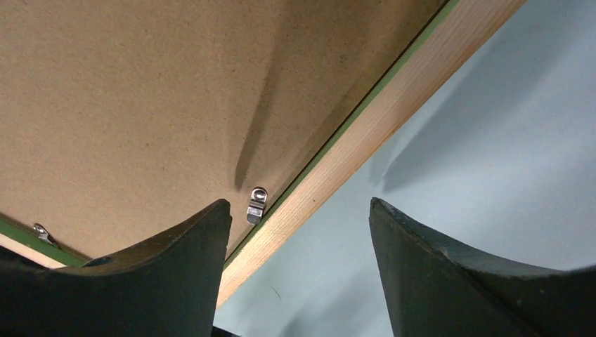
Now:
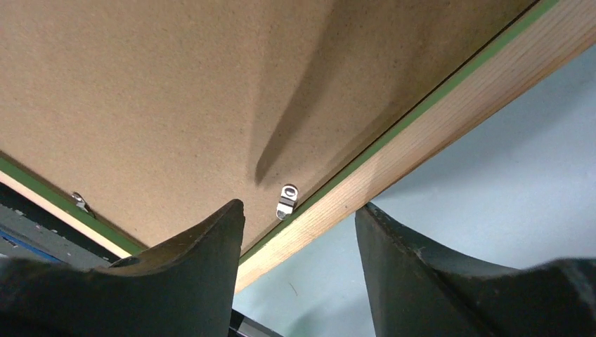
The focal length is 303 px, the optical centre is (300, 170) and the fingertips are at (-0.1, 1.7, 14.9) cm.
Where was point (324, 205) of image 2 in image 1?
[293, 201]
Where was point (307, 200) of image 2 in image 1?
[277, 200]
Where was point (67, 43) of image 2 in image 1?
[21, 66]
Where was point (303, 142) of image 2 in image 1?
[266, 143]
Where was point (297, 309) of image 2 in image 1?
[284, 316]
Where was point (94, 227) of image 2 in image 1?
[59, 258]
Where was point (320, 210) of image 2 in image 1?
[290, 208]
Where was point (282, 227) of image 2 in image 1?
[255, 230]
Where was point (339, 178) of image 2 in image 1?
[305, 173]
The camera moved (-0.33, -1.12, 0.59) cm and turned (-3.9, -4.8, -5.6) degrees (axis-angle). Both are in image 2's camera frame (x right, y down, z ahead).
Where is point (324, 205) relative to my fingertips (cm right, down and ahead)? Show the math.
In image 1: (293, 201)
Lens distortion: small
Corrected for the turn = (293, 201) rotated by (3.9, 4.8, 5.6) degrees = (316, 181)
Parallax in y = 181 - 205 = -24 px
Pixels from centre = 181 - 170 = 11 px
Depth = (focal length × move down - pixels from centre × move ahead) / parallax = (303 × (-1.12) - 11 × 0.59) / (-24) = (-339.36 - 6.49) / (-24) = -345.85 / (-24) = 14.4 cm
Right of the camera = (x - centre x) × depth / focal length = (324 - 300) × 14.4 / 303 = 1.1 cm
Down from the camera = (y - centre y) × depth / focal length = (205 - 170) × 14.4 / 303 = 1.7 cm
From the fingertips = (right, down, depth) - fingertips = (1.1, 1.7, 14.4) - (-0.1, 1.7, 14.9) = (1.2, 0.0, -0.5) cm
Between the fingers? yes
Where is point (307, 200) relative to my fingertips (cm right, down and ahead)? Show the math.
In image 1: (277, 200)
Lens distortion: small
Corrected for the turn = (277, 200) rotated by (3.9, 4.8, 5.6) degrees = (301, 178)
Parallax in y = 178 - 200 = -22 px
Pixels from centre = 178 - 170 = 8 px
Depth = (focal length × move down - pixels from centre × move ahead) / parallax = (303 × (-1.12) - 8 × 0.59) / (-22) = (-339.36 - 4.72) / (-22) = -344.08 / (-22) = 15.6 cm
Right of the camera = (x - centre x) × depth / focal length = (307 - 300) × 15.6 / 303 = 0.4 cm
Down from the camera = (y - centre y) × depth / focal length = (200 - 170) × 15.6 / 303 = 1.5 cm
From the fingertips = (right, down, depth) - fingertips = (0.4, 1.5, 15.6) - (-0.1, 1.7, 14.9) = (0.5, -0.2, 0.7) cm
Between the fingers? maybe
